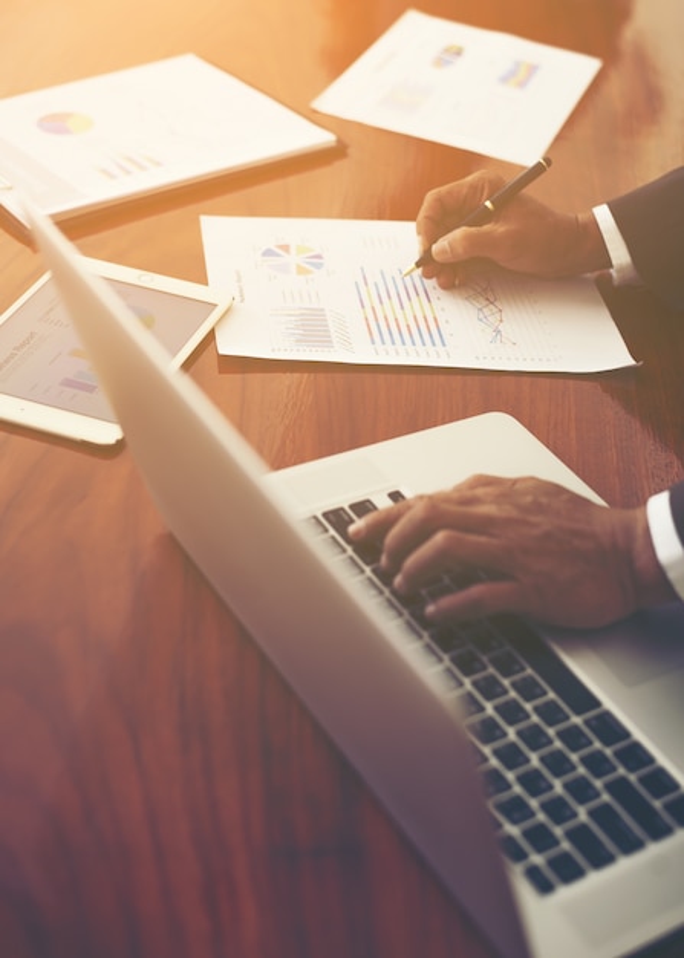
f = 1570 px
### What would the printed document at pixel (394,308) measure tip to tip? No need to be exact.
11 inches

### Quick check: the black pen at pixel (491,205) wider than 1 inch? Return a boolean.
false

